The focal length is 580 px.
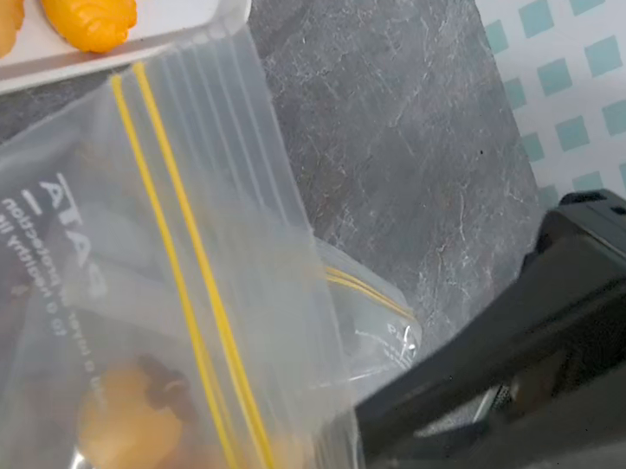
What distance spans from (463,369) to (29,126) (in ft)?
0.542

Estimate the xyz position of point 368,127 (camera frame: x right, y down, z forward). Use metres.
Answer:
(0.036, -0.062, 0.377)

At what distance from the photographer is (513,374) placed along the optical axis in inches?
4.77

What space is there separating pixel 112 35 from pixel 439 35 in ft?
1.124

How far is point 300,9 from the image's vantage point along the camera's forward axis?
35.0 centimetres

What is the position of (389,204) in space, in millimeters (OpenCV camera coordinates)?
(50, -17, 375)

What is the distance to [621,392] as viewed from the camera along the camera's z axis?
0.103m

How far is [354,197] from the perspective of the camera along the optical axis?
347 mm

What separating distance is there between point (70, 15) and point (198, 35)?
7.2 cm

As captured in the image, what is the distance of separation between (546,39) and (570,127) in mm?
88

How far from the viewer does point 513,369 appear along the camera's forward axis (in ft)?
0.394

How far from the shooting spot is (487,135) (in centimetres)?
53.3

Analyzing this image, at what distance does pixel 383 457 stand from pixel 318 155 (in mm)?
227

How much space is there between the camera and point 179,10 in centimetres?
27.0

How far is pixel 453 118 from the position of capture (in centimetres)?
48.1

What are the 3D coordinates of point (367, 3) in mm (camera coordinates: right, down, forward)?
(39, -148, 415)

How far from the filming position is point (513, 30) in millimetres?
617

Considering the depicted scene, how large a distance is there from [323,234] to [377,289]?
0.049 m
